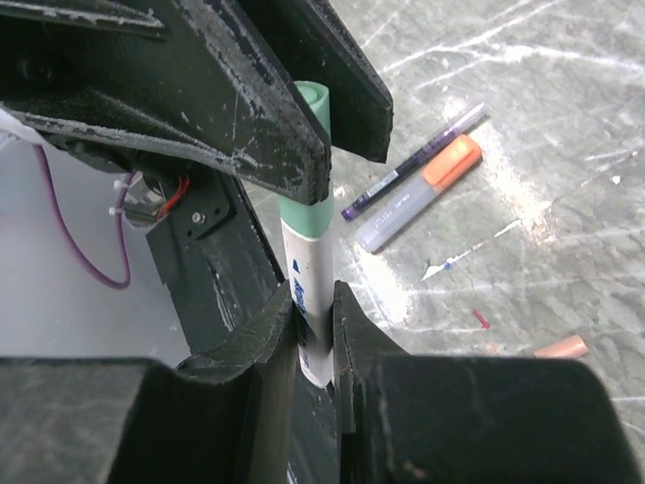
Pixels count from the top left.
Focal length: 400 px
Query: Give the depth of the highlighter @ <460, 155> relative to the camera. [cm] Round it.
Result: 30 centimeters
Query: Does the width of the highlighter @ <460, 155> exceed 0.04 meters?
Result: no
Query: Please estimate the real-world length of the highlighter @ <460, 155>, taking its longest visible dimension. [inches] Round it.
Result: 5 inches
